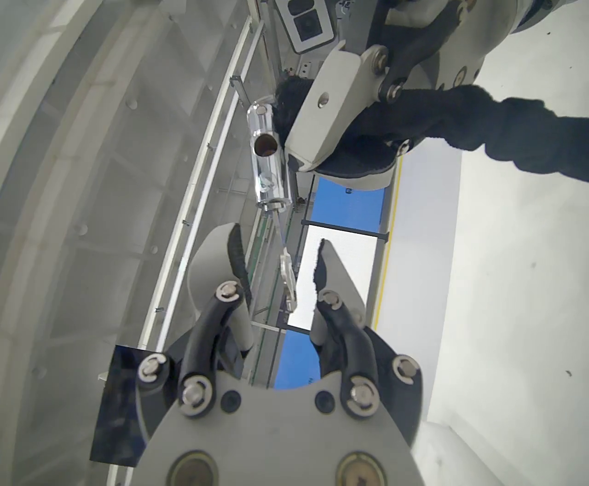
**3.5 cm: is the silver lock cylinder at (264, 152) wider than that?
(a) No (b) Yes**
(a) No

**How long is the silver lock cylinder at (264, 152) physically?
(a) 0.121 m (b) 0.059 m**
(b) 0.059 m

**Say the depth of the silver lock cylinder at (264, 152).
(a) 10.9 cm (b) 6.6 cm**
(a) 10.9 cm

